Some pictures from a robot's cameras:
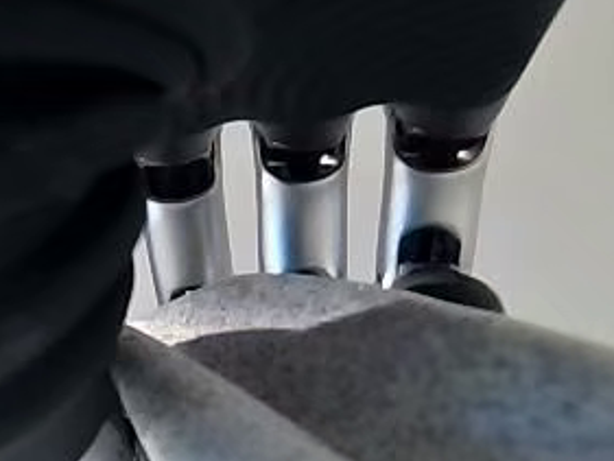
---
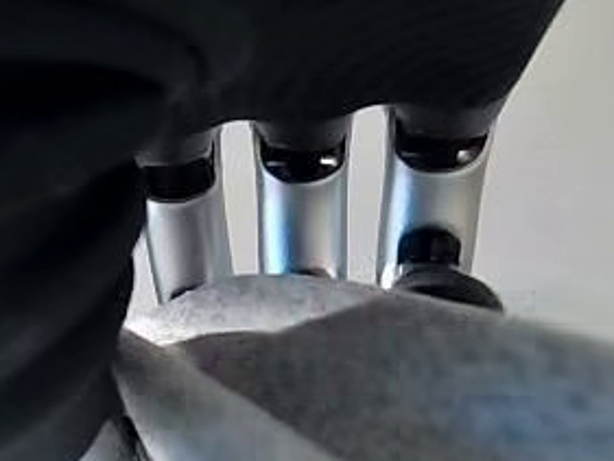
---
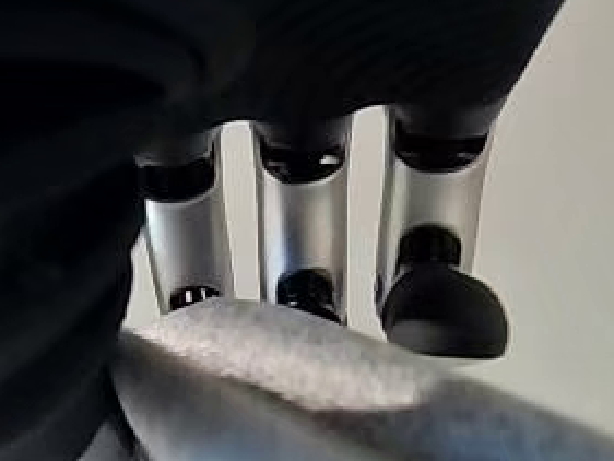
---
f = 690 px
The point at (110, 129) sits 2.5 inches from the camera.
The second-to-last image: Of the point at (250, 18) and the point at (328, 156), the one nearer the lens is the point at (250, 18).
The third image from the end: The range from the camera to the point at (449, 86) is 4.0 inches.
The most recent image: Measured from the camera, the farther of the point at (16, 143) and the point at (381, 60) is the point at (381, 60).
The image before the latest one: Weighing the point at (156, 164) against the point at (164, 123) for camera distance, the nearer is the point at (164, 123).
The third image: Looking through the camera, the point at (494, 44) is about 3.4 inches away.
